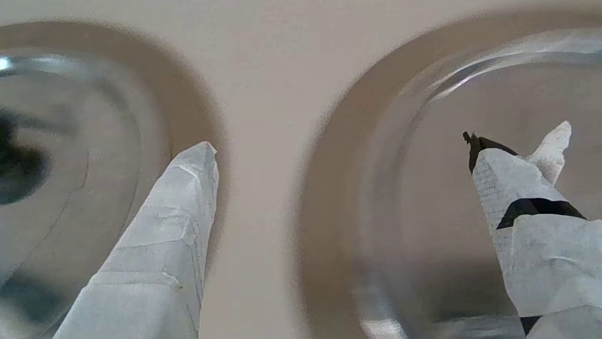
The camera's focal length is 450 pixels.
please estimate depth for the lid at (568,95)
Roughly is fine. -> 10 inches
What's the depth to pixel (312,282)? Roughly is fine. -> 8 inches
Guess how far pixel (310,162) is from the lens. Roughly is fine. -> 10 inches
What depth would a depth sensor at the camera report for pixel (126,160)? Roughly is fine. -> 10 inches
